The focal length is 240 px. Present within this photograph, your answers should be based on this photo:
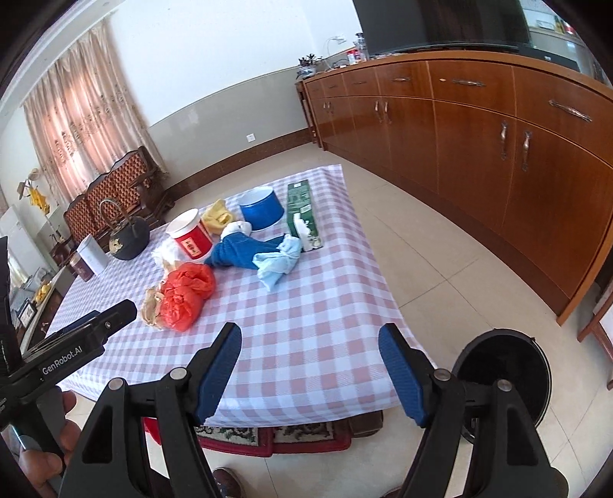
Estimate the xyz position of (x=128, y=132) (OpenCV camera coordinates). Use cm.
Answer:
(-204.6, -148.7, 176.0)

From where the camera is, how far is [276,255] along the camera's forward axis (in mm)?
300

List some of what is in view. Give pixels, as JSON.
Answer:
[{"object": "bin", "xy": [504, 374]}]

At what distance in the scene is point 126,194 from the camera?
196.4cm

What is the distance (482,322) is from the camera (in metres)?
0.584

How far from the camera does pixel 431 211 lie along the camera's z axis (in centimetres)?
104.7

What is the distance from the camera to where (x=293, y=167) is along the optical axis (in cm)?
203.0

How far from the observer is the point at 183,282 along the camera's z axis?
28.9 centimetres

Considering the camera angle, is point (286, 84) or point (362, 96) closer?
point (362, 96)

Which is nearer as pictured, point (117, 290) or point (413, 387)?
point (413, 387)

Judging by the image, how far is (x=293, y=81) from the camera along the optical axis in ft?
6.681

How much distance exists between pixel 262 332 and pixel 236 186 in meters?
2.092

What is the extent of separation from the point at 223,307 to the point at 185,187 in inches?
107.13

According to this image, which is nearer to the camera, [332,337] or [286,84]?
[332,337]

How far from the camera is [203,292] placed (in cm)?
30.0

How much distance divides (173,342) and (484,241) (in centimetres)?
106.5

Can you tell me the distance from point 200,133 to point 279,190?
2344mm

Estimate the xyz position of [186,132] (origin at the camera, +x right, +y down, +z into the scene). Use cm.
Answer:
(-136.0, -145.6, 206.0)
